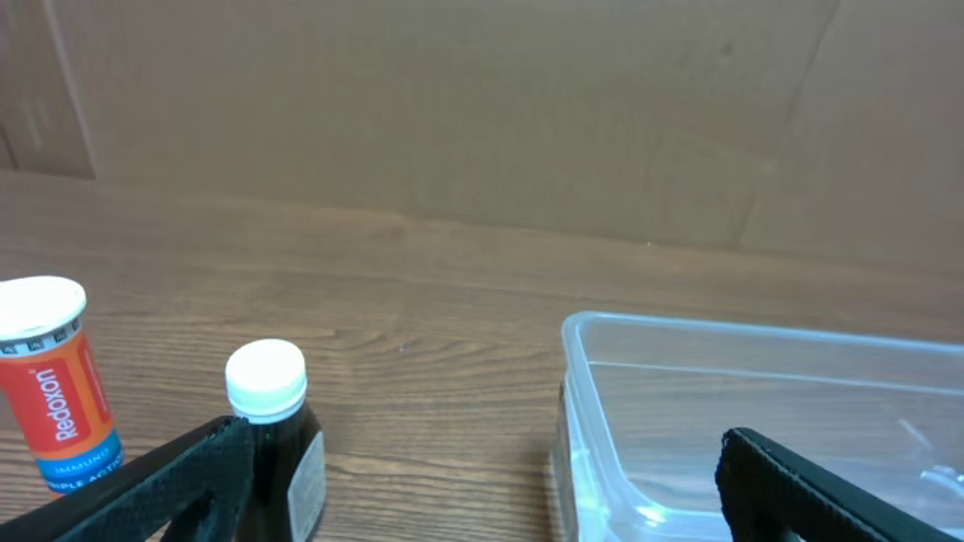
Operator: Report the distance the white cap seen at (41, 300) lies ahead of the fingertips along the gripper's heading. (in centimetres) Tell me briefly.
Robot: Close to 8.0 centimeters.
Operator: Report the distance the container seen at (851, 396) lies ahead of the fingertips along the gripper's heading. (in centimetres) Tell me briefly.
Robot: Close to 17.2 centimeters.
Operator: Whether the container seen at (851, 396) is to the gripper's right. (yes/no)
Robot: Yes.
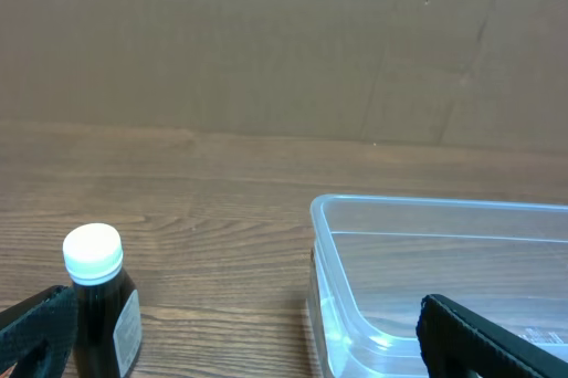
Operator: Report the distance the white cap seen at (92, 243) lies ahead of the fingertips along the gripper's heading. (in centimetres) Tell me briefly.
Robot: Close to 8.7 centimeters.
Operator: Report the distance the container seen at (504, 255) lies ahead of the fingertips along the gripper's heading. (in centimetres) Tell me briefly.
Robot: Close to 17.6 centimeters.
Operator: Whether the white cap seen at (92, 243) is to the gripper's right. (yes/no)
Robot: No.
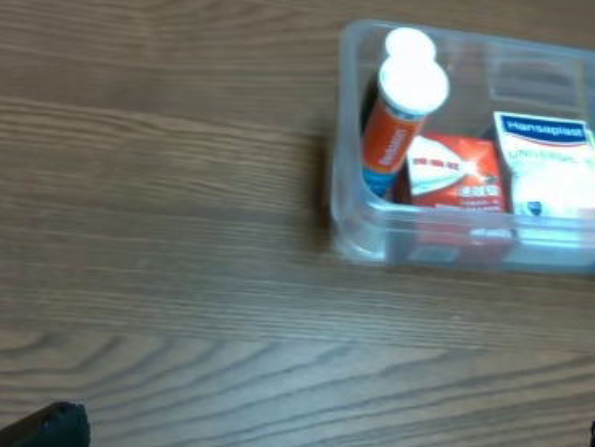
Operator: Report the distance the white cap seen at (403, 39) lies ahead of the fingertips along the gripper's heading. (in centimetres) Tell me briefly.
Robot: Close to 24.6 centimeters.
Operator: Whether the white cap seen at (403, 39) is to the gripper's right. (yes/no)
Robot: Yes.
